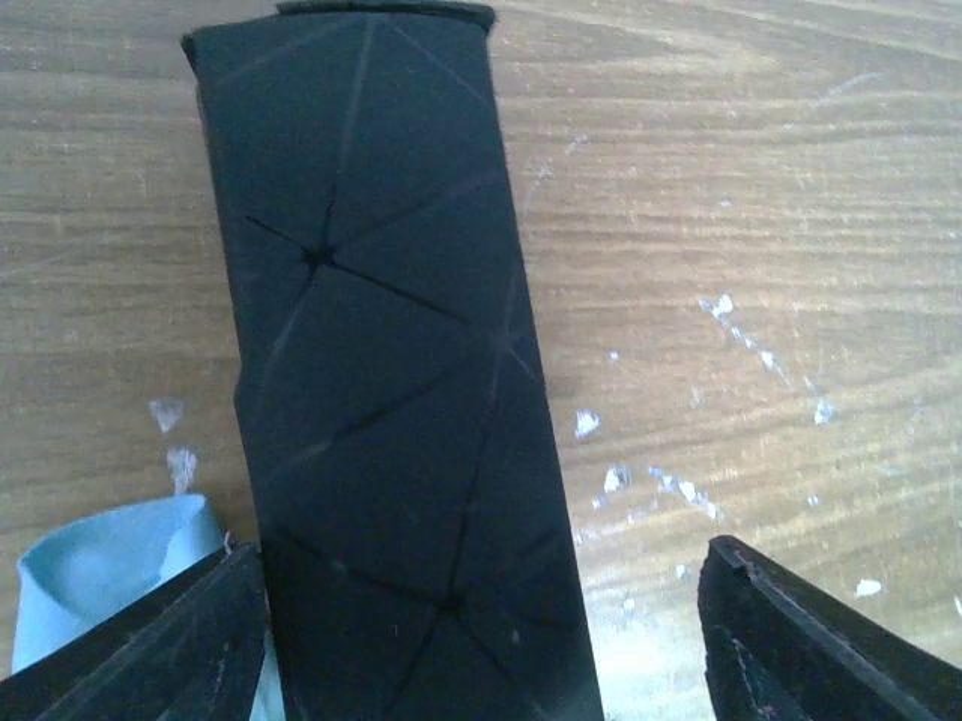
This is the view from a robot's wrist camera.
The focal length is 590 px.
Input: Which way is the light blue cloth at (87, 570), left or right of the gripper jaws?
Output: Left.
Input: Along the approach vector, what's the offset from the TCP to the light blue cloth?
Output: 0.7 centimetres.
